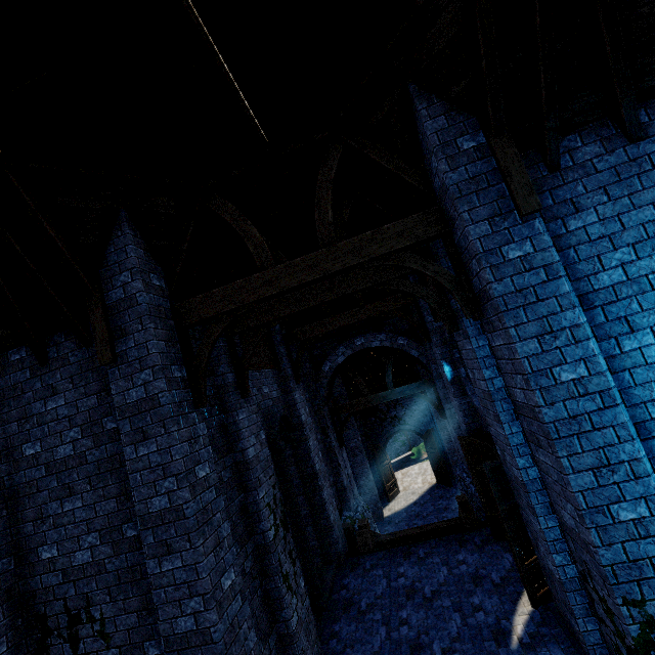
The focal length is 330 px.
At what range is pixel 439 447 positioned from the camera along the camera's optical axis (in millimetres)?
19625

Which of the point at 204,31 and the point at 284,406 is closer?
the point at 204,31

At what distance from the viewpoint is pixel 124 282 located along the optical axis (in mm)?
4797

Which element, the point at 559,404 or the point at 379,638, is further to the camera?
the point at 379,638

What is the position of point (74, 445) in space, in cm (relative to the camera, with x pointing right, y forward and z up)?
(-388, 502, -181)

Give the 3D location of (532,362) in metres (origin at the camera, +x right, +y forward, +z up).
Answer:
(2.31, 3.69, -0.40)

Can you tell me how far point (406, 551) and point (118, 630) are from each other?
7090 millimetres

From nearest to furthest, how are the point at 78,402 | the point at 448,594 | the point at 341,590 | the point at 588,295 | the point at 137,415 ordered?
the point at 588,295
the point at 137,415
the point at 78,402
the point at 448,594
the point at 341,590

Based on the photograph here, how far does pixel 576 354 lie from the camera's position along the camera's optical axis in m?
3.61

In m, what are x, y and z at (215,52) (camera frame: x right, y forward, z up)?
(-1.21, 3.52, 2.95)

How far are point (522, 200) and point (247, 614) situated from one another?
6.58 metres

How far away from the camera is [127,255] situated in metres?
4.84

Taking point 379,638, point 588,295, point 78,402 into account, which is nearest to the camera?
point 588,295

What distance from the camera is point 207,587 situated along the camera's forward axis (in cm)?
413

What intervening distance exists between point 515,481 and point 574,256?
3924 mm

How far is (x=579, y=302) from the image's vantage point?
3.92 meters

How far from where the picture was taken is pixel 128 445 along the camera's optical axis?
178 inches

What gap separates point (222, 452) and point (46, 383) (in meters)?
3.01

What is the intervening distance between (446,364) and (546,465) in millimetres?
5383

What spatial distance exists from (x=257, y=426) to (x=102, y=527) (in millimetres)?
2902

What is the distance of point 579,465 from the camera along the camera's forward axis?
11.5 feet

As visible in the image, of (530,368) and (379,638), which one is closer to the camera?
(530,368)

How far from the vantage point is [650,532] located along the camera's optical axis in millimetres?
3330
